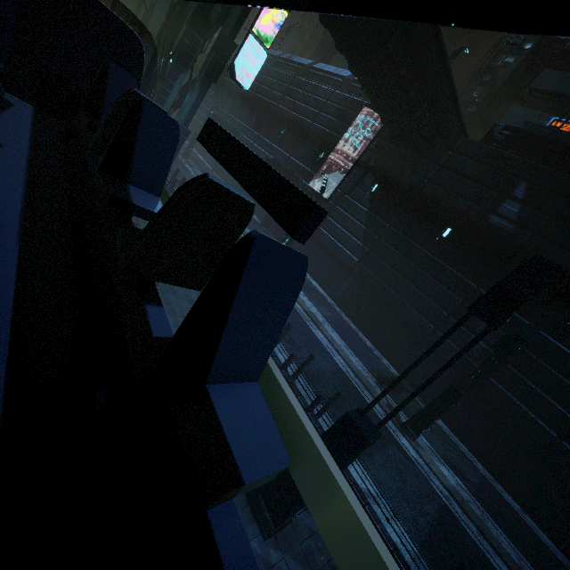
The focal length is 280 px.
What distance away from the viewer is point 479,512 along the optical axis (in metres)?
9.21

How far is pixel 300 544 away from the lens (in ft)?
15.7

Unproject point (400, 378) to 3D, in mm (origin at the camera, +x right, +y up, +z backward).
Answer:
(1587, -1293, -3922)

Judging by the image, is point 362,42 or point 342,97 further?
point 342,97

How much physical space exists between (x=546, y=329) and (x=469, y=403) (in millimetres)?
4544

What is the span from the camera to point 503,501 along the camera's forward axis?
1095cm

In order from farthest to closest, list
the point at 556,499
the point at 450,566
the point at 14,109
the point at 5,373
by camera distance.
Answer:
the point at 556,499, the point at 450,566, the point at 14,109, the point at 5,373

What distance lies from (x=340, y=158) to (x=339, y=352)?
15300mm

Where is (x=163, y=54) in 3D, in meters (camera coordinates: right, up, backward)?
(-4.01, 7.59, -9.40)

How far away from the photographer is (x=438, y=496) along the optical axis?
27.8ft

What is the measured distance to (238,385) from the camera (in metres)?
1.35

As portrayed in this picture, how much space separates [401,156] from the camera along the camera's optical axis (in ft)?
58.9

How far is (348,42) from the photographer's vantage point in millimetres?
11844

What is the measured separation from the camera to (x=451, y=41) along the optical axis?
3591 cm

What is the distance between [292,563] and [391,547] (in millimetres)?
1808

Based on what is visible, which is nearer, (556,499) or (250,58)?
(250,58)

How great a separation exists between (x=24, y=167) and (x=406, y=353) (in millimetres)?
16474

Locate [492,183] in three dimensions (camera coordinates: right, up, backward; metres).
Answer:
(10.51, 5.15, -14.41)

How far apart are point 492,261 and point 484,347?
4217 mm

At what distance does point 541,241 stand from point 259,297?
1644 centimetres

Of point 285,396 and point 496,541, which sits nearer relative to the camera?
point 285,396

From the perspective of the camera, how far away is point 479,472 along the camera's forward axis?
11727 millimetres

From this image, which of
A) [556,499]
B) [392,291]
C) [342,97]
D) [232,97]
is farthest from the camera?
[232,97]
